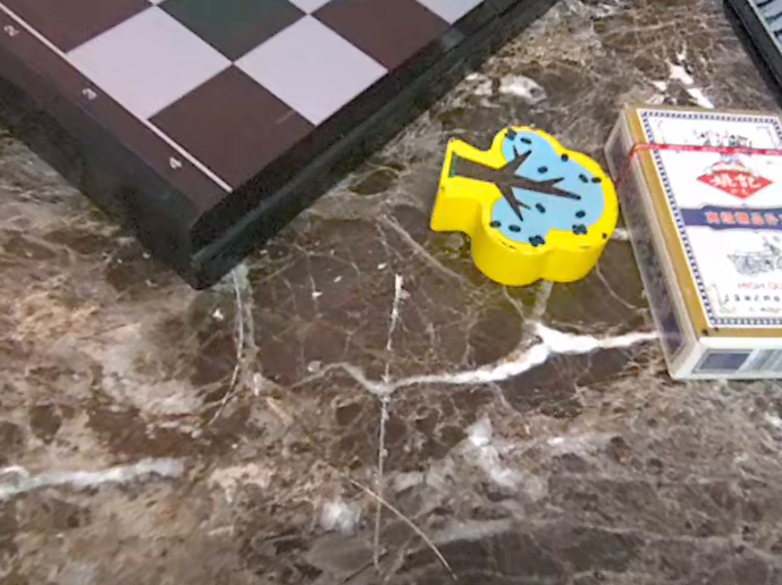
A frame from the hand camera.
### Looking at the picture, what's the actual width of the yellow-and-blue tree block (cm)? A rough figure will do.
Maybe 5 cm.

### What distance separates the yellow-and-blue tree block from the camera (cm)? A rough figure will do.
Its depth is about 23 cm.

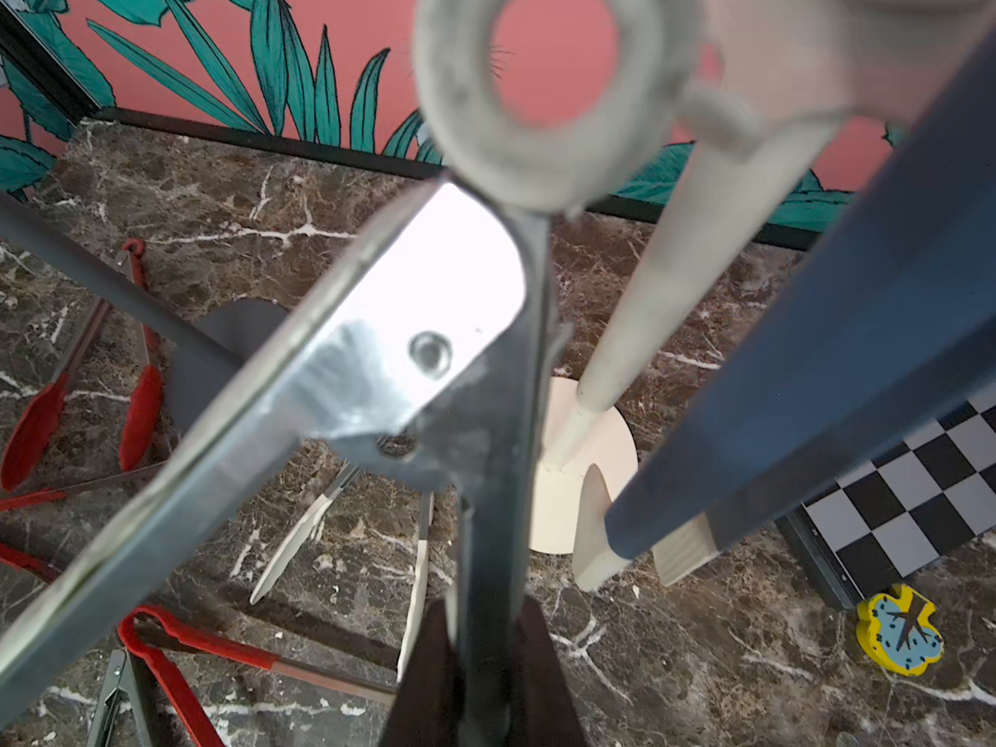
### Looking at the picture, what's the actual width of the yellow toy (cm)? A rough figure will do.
Maybe 5 cm.

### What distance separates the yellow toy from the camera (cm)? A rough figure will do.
Its depth is about 35 cm.

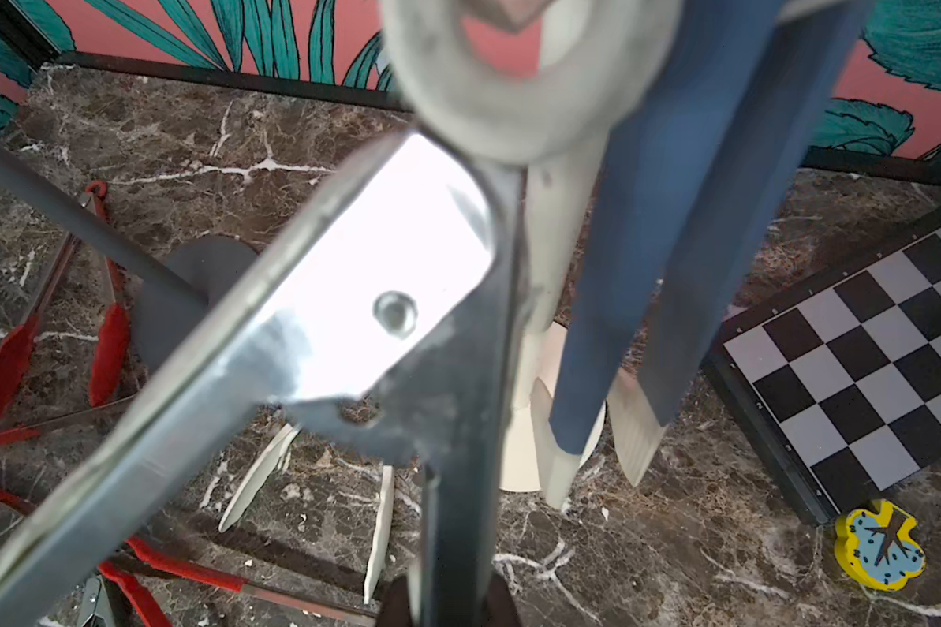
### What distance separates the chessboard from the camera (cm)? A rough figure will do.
Its depth is about 39 cm.

